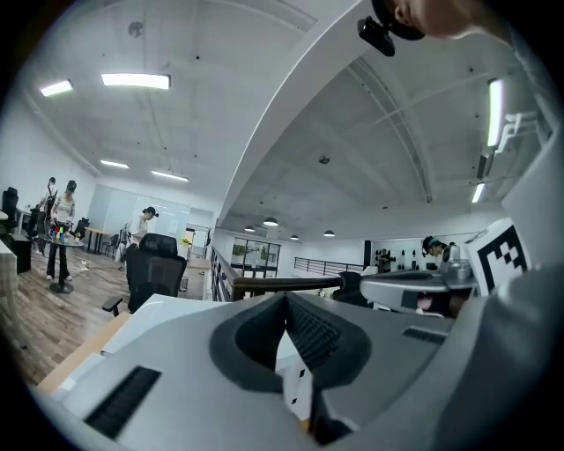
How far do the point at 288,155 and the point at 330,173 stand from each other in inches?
49.61

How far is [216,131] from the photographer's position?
8.335 feet

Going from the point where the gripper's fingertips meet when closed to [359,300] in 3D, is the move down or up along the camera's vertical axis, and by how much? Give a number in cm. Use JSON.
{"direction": "down", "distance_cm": 62.3}

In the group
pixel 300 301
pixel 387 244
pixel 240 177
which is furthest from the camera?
pixel 387 244

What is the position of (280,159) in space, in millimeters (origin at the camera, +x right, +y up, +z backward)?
(-25, 1670, -3150)

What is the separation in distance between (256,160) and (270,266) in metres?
6.71

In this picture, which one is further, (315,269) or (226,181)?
(315,269)

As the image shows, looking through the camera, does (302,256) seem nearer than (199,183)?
No

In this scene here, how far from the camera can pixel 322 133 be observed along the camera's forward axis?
224.1 centimetres

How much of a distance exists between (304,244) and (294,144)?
18.460 ft

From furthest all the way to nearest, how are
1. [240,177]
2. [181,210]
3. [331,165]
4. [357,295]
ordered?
[181,210] → [331,165] → [240,177] → [357,295]

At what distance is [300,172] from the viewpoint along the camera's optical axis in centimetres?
354.1

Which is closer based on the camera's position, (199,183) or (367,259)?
(199,183)

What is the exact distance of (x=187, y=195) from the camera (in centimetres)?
423.0

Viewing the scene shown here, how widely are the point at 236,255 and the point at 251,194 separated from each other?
3.83 m

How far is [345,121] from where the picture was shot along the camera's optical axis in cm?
189.4

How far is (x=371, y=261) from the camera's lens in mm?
5784

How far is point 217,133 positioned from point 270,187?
2.35 metres

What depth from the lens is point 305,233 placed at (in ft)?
23.61

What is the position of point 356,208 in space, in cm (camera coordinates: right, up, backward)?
(316.3, 74.7, -517.4)

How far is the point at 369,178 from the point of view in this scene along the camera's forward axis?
10.705 feet

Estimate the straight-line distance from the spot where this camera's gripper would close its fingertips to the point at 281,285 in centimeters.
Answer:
75.2

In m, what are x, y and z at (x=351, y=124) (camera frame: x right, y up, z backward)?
(1.265, 1.849, -1.915)

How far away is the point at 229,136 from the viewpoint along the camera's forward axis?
2.71 m

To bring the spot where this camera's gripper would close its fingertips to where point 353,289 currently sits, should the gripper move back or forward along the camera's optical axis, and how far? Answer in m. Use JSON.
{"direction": "forward", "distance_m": 0.890}

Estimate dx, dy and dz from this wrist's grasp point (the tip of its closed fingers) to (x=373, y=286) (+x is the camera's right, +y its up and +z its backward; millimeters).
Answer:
(101, -19, -22)

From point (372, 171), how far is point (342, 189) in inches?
47.04
